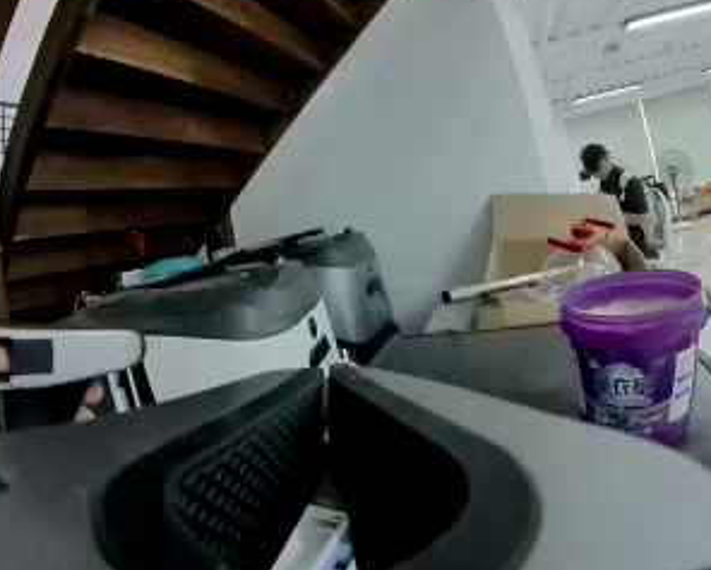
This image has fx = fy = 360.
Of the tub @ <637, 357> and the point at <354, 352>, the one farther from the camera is the point at <354, 352>.
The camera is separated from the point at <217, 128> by 5.0 ft.
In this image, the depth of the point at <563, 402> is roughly 1.6 ft.
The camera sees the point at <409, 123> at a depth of 5.4 ft.
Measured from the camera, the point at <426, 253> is 5.9 ft away.
